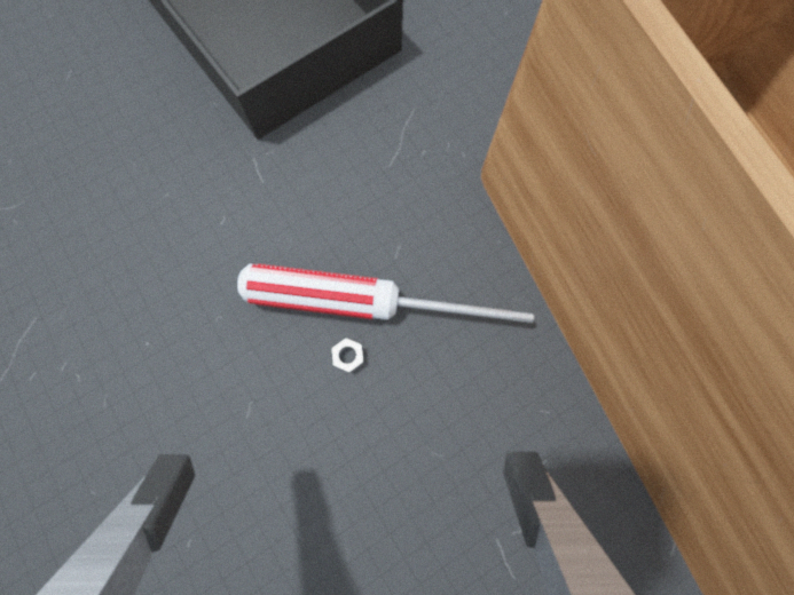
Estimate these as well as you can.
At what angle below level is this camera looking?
~74°
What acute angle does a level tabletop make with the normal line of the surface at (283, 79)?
~0°
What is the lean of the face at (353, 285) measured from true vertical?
~82°
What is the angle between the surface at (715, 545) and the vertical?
~0°
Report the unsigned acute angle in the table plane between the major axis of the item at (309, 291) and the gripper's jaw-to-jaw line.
~8°
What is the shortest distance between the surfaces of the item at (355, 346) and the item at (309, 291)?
~1.1 cm
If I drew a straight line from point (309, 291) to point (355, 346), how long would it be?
~3.2 cm
